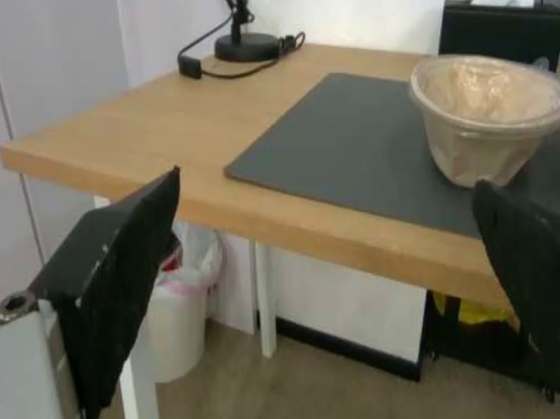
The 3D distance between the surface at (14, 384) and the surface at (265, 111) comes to 20in.
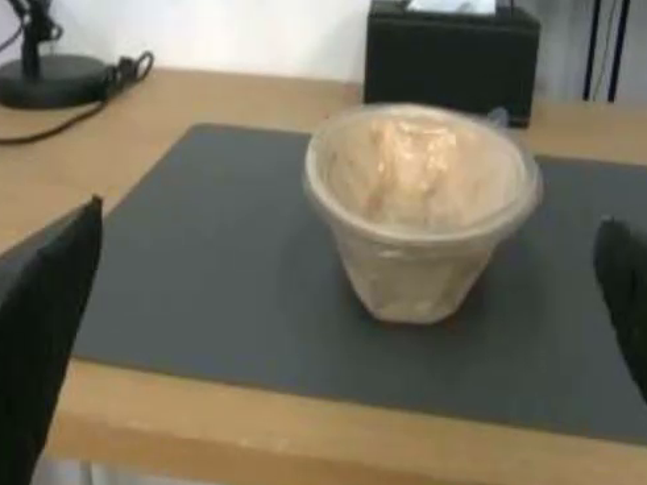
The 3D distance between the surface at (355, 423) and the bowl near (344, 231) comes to 3in.
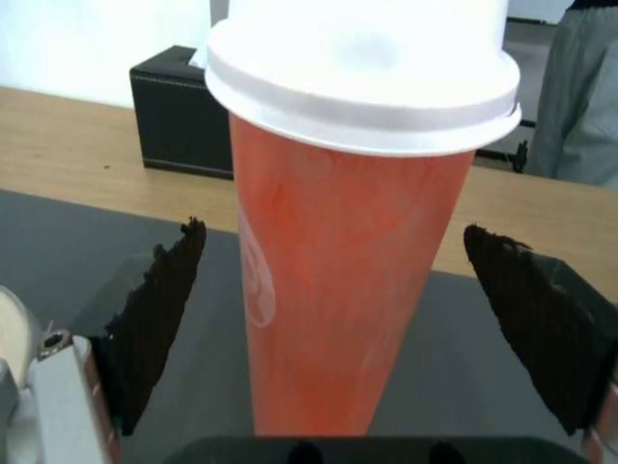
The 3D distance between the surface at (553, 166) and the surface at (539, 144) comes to 3in.
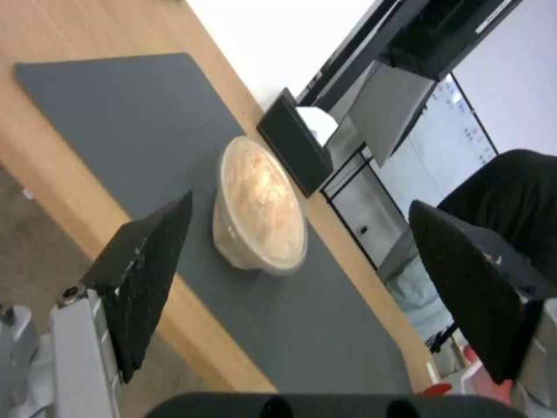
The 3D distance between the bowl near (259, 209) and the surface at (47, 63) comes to 11in.
